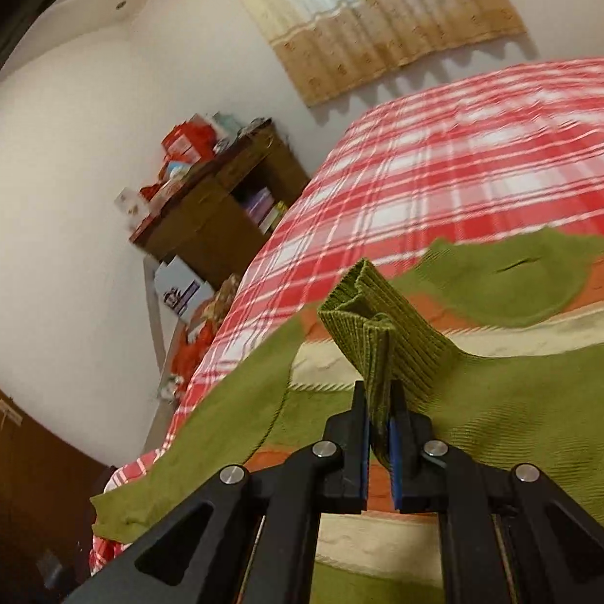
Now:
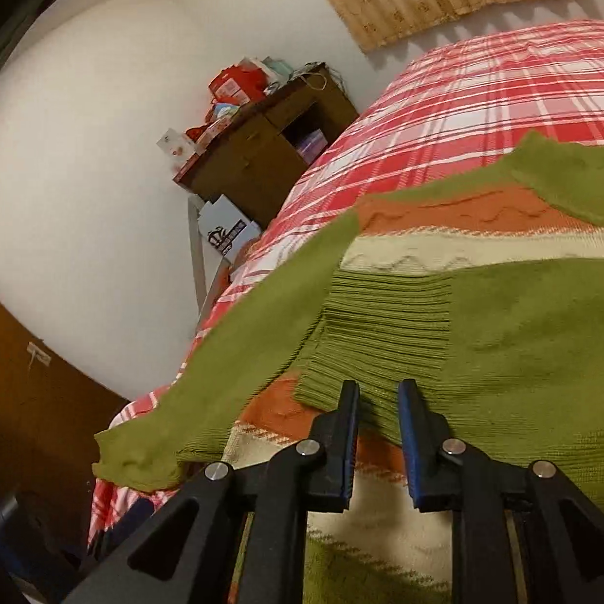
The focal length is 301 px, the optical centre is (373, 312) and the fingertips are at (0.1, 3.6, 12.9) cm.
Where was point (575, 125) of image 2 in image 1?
[482, 218]
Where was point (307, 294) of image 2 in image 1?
[270, 387]
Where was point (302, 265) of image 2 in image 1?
[264, 363]
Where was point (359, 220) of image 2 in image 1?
[304, 328]
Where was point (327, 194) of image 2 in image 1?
[277, 289]
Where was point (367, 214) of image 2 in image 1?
[310, 323]
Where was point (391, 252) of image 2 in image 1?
[328, 358]
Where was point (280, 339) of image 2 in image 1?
[254, 422]
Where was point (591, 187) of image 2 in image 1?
[482, 288]
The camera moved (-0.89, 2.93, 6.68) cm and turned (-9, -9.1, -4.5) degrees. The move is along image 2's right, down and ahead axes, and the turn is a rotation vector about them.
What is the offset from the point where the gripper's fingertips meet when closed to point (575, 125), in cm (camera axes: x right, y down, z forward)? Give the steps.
Same point in image 1: (482, 218)
Lens distortion: too large to triangulate
Depth by eye ≈ 16.6 cm
Right of the camera ≈ 16.3 cm
Down from the camera ≈ -15.1 cm
From the fingertips = (right, down, depth) - fingertips = (16.3, -15.1, 16.6) - (0.1, 3.6, 12.9) = (16.2, -18.7, 3.7) cm
Between the fingers? no
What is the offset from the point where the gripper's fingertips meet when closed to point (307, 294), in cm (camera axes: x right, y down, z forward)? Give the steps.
Same point in image 1: (270, 387)
Lens distortion: too large to triangulate
Depth by eye ≈ 17.4 cm
Right of the camera = (x - centre x) · depth / focal length = (307 - 373) · 17.4 / 301 = -3.8 cm
Down from the camera = (y - centre y) · depth / focal length = (294 - 312) · 17.4 / 301 = -1.0 cm
From the fingertips = (right, down, depth) - fingertips = (-3.8, -1.0, 17.4) - (0.1, 3.6, 12.9) = (-3.9, -4.6, 4.5) cm
Between the fingers? no
